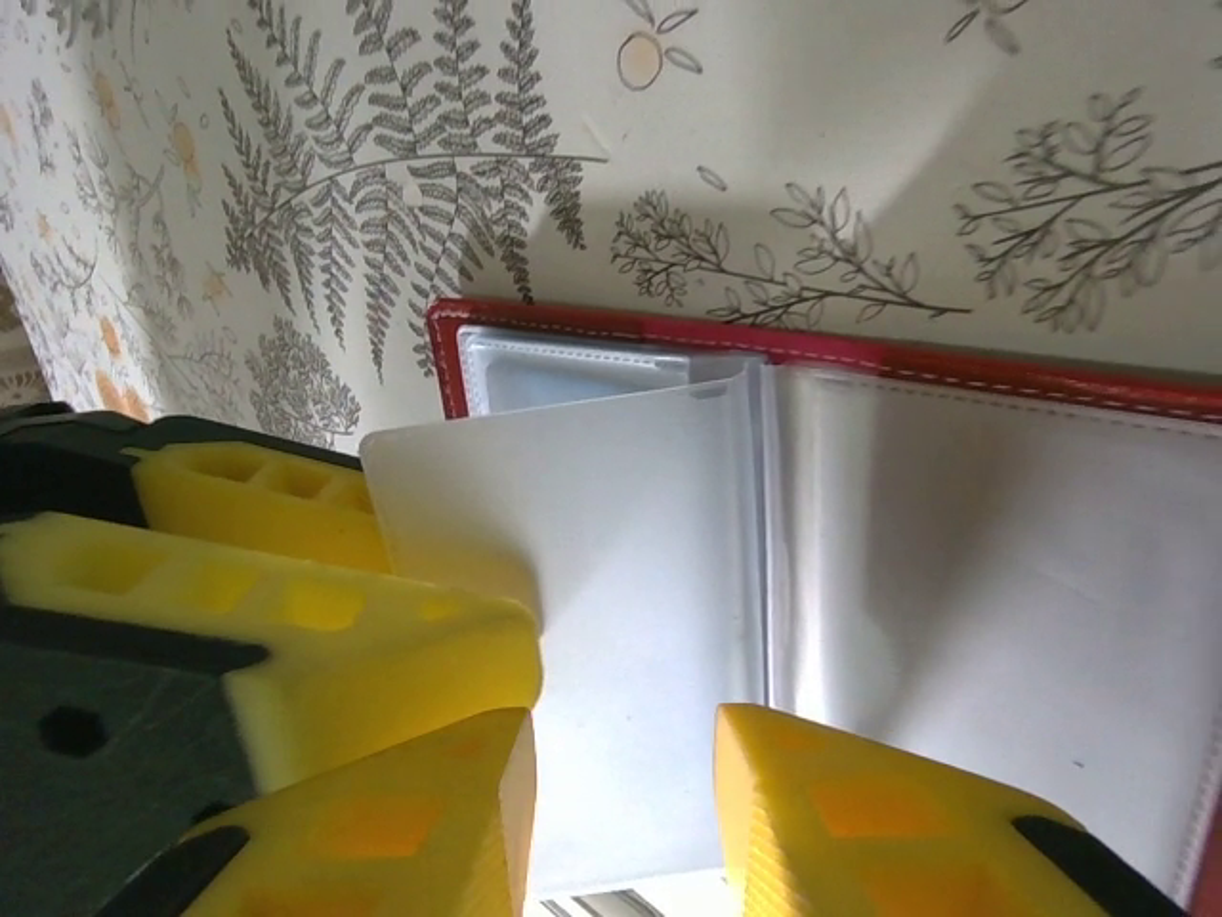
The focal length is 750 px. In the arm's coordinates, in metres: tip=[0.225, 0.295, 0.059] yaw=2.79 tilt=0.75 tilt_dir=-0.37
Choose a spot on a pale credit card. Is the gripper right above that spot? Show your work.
Pale credit card: at (575, 575)
Spot straight below the gripper: (792, 600)
Gap right in the picture ≈ -0.023 m
Gap up in the picture ≈ 0.008 m
Picture right, in the arm's axes = (cos(yaw), sin(yaw)) = (cos(2.79), sin(2.79)) = (-0.939, 0.344)
Picture up, in the arm's axes = (-sin(yaw), cos(yaw)) = (-0.344, -0.939)
Move = gap right · picture right + gap up · picture up = -0.023 · (-0.939, 0.344) + 0.008 · (-0.344, -0.939) = (0.019, -0.015) m
New position = tip + move = (0.225, 0.295) + (0.019, -0.015) = (0.244, 0.280) m
Length of the move = √(0.019² + (-0.015)²) = 0.024 m
Lined up (within 0.02 m)? 0.024 ≥ 0.02, so no
